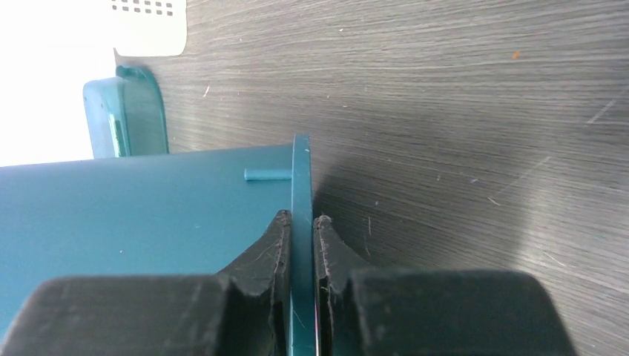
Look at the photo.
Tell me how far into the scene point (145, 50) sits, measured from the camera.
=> ~56.5 centimetres.
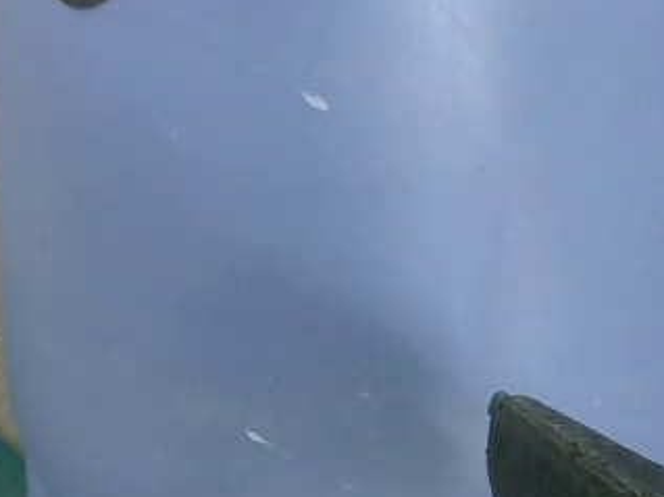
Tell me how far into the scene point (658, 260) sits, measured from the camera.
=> ~19.1 centimetres.
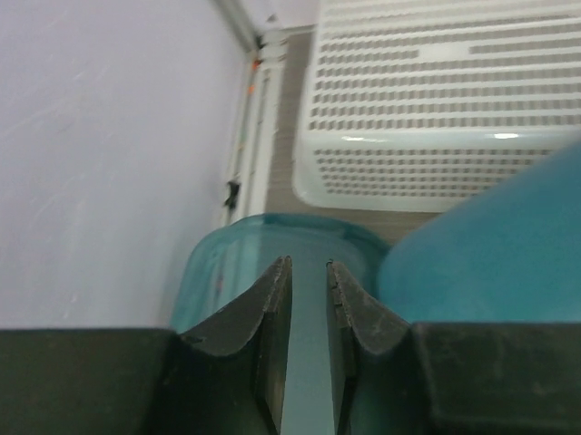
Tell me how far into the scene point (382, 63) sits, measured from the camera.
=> ~38.9 centimetres.
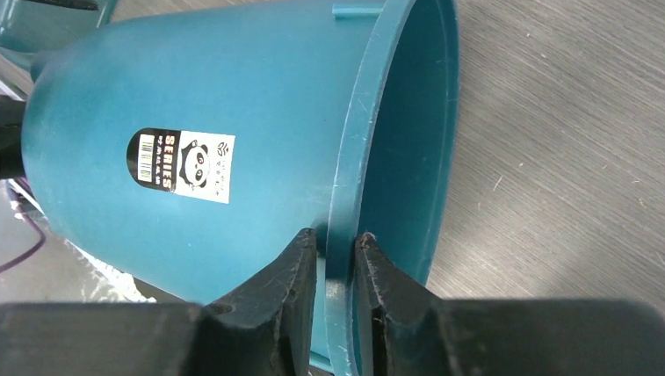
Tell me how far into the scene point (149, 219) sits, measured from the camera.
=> ~18.5 centimetres.
